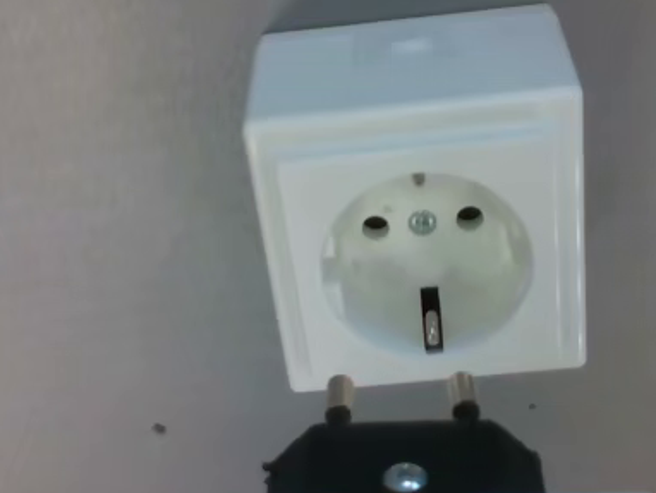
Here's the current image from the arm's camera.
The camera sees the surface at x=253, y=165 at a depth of 0.189 m.
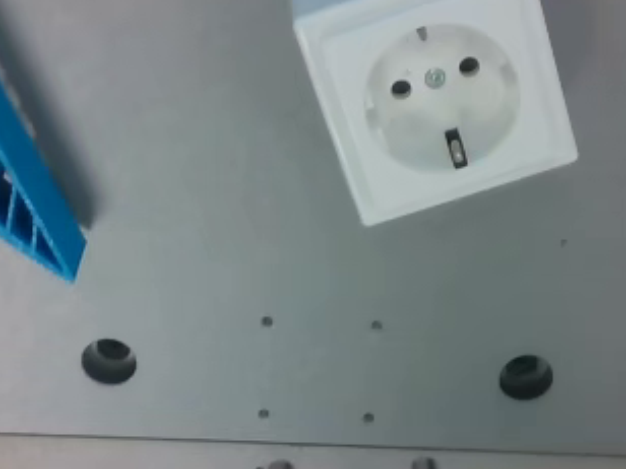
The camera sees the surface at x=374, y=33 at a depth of 0.313 m.
